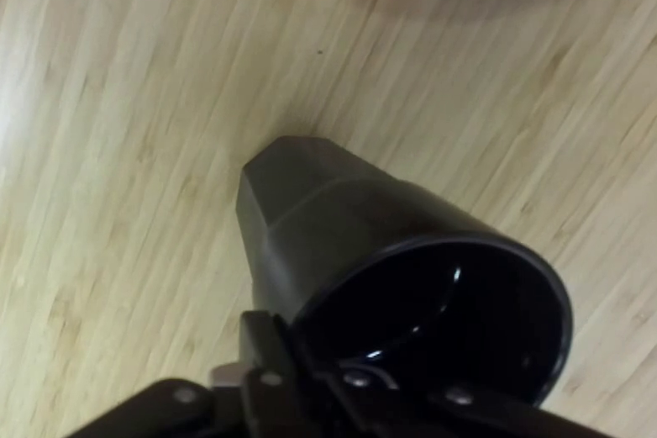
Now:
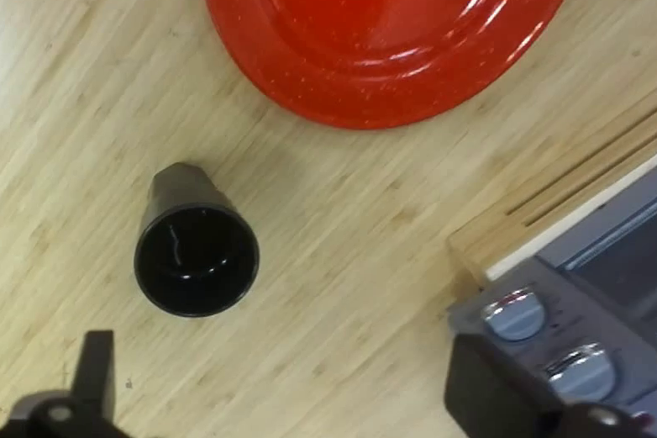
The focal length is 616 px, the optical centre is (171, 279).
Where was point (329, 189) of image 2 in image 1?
[533, 88]
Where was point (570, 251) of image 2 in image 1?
out of view
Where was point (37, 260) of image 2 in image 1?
[72, 350]
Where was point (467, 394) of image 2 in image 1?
on the gripper
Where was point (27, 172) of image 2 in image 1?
[7, 225]
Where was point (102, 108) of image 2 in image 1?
[90, 78]
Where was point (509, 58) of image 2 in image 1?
out of view
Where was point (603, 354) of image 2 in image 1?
out of view
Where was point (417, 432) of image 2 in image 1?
out of view
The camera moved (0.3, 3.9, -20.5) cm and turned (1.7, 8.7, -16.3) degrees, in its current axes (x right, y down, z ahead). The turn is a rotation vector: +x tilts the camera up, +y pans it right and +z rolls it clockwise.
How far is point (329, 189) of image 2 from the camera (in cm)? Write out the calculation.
Match in image 1: (533, 88)
Lens distortion: small
Without the rotation = (533, 88) rotated by (-1.7, -8.7, 16.3) degrees = (448, 209)
Parallax in x = 448 - 329 = 119 px
Pixels from centre = 448 - 171 = 277 px
Depth = (focal length * move right - pixels from centre * move ahead) / parallax = (616 * 0.3 - 277 * (-20.5)) / 119 = (184.8 - (-5678.5)) / 119 = 5863.3 / 119 = 49.3 cm
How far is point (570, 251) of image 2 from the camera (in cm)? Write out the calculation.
Match in image 1: out of view, so can't triangulate
Depth by eye ≈ 45.5 cm
